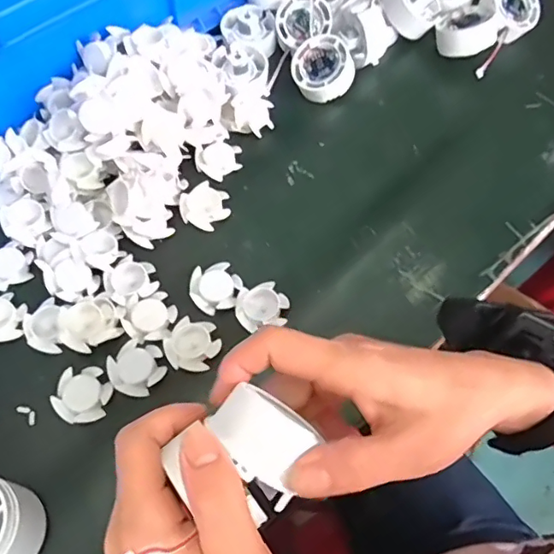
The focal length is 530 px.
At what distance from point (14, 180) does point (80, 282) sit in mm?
105

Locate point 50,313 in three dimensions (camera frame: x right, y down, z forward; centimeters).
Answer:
(-17.6, 2.8, 40.5)

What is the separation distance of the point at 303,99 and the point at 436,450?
1.221 ft

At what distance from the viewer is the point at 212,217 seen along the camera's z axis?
442 millimetres

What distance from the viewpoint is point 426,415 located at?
0.768 feet

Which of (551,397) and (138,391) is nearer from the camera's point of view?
(551,397)

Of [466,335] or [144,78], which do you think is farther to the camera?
[144,78]

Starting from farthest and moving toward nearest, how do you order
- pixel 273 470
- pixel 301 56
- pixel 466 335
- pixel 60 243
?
pixel 301 56
pixel 60 243
pixel 466 335
pixel 273 470

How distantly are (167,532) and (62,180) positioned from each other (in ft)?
1.020

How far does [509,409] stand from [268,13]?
0.448 m

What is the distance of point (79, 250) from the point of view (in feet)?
1.346

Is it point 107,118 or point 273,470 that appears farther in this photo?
point 107,118

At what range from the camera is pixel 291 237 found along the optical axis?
0.446 m

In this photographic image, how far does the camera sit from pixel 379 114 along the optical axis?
0.503 metres

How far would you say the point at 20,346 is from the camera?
39.9cm

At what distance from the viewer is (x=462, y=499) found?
0.508 m

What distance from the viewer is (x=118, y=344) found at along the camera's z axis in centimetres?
39.6

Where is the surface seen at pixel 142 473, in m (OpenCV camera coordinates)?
(-0.056, 0.082, 0.216)

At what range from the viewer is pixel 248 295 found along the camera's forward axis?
1.336 ft

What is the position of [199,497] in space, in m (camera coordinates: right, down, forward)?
(-0.030, 0.085, 0.201)

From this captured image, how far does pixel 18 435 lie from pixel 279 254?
23.9 centimetres

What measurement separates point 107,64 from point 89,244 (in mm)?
153

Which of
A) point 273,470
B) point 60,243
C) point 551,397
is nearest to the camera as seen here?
point 273,470
